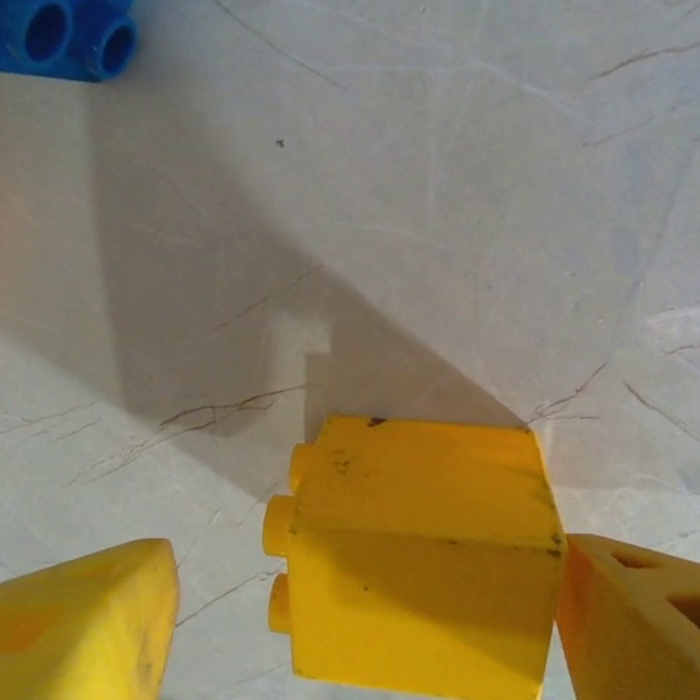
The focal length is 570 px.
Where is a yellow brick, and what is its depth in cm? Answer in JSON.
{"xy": [416, 531], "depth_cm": 7.8}
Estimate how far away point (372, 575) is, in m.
0.081
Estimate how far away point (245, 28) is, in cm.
8.6
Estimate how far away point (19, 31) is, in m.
0.064
